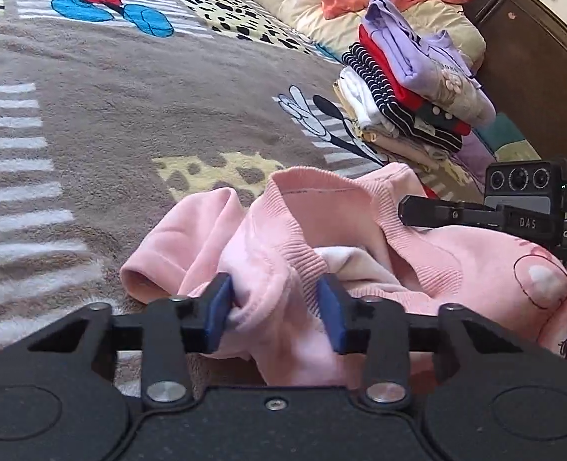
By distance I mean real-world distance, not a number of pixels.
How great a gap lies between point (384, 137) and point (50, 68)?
0.466 metres

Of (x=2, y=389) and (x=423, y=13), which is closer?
(x=2, y=389)

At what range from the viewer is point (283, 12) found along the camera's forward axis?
0.878 meters

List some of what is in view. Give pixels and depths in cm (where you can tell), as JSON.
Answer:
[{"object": "cartoon-mouse blanket", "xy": [115, 124], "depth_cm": 31.3}, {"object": "pink sweater", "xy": [375, 244]}]

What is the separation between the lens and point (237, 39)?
0.651 metres

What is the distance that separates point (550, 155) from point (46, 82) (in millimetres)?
1217

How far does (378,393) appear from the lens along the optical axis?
0.062 meters

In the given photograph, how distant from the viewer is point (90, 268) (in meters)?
0.206

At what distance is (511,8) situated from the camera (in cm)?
89.9

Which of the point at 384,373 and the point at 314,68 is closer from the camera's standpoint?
the point at 384,373

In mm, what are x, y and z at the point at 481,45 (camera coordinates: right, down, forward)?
(544, -487, 816)

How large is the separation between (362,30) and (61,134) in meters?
0.560

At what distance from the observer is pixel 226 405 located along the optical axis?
60mm

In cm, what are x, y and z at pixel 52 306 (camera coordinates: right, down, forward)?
(-12.8, 4.6, 17.7)

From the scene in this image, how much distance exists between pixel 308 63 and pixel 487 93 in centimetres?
64.9

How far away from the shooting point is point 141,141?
0.314 meters

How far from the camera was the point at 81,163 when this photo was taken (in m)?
0.260

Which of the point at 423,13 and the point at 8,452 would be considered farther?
the point at 423,13
